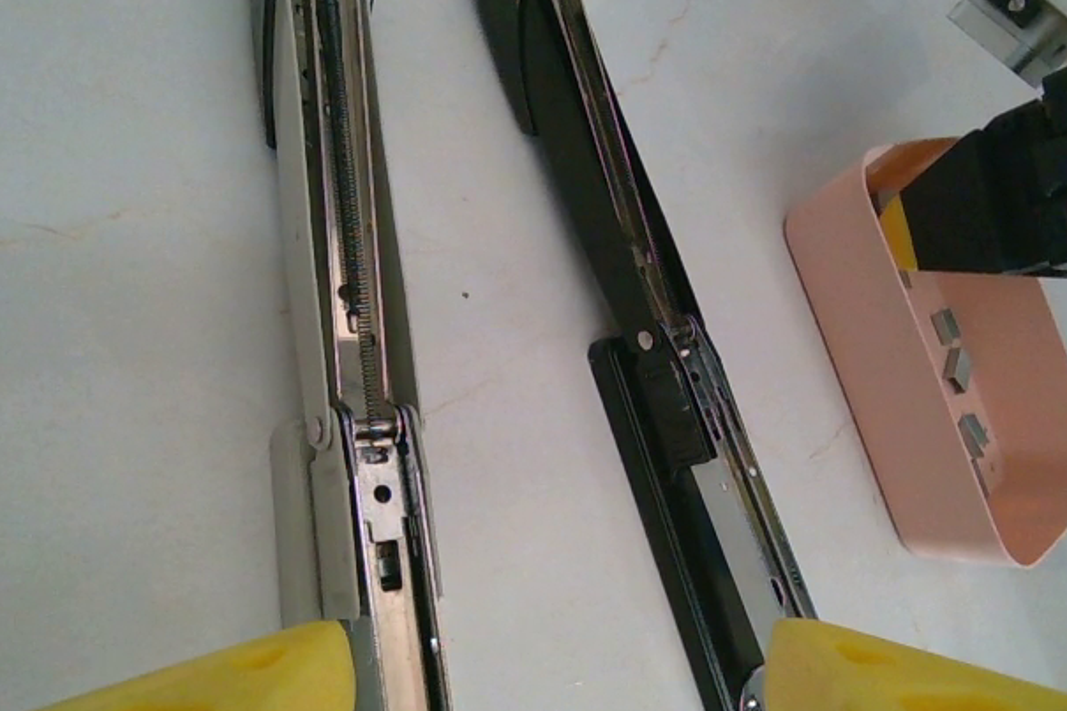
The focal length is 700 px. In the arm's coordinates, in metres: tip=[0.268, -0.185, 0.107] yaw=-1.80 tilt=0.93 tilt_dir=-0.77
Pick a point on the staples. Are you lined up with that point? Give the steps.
Staples: at (947, 329)
Spot straight below the gripper: (385, 644)
Offset right in the image: about 0.307 m
Offset up in the image: about 0.148 m
Image right, in the arm's axes = (cos(yaw), sin(yaw)) = (cos(-1.80), sin(-1.80)) = (-0.227, -0.974)
Image up, in the arm's axes = (-sin(yaw), cos(yaw)) = (0.974, -0.227)
Move = offset right * image right + offset up * image up = 0.307 * (-0.227, -0.974) + 0.148 * (0.974, -0.227) = (0.074, -0.333) m
Target = tip + move = (0.268, -0.185) + (0.074, -0.333) = (0.342, -0.518) m
Distance to move = sqrt(0.074^2 + (-0.333)^2) = 0.341 m
Lined up (within 0.02 m)? 0.341 >= 0.02, so no
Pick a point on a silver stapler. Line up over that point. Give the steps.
Silver stapler: at (344, 329)
Spot straight below the gripper: (385, 644)
Offset right in the image: about -0.014 m
Offset up in the image: about 0.069 m
Image right, in the arm's axes = (cos(yaw), sin(yaw)) = (cos(-1.80), sin(-1.80)) = (-0.227, -0.974)
Image up, in the arm's axes = (-sin(yaw), cos(yaw)) = (0.974, -0.227)
Move = offset right * image right + offset up * image up = -0.014 * (-0.227, -0.974) + 0.069 * (0.974, -0.227) = (0.070, -0.002) m
Target = tip + move = (0.268, -0.185) + (0.070, -0.002) = (0.338, -0.187) m
Distance to move = sqrt(0.070^2 + (-0.002)^2) = 0.070 m
Already lined up (within 0.02 m)? 0.070 >= 0.02, so no
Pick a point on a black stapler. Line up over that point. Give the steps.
Black stapler: at (662, 381)
Spot straight below the gripper: (385, 644)
Offset right in the image: about 0.085 m
Offset up in the image: about 0.074 m
Image right, in the arm's axes = (cos(yaw), sin(yaw)) = (cos(-1.80), sin(-1.80)) = (-0.227, -0.974)
Image up, in the arm's axes = (-sin(yaw), cos(yaw)) = (0.974, -0.227)
Move = offset right * image right + offset up * image up = 0.085 * (-0.227, -0.974) + 0.074 * (0.974, -0.227) = (0.053, -0.100) m
Target = tip + move = (0.268, -0.185) + (0.053, -0.100) = (0.321, -0.285) m
Distance to move = sqrt(0.053^2 + (-0.100)^2) = 0.113 m
Already lined up (within 0.02 m)? 0.113 >= 0.02, so no
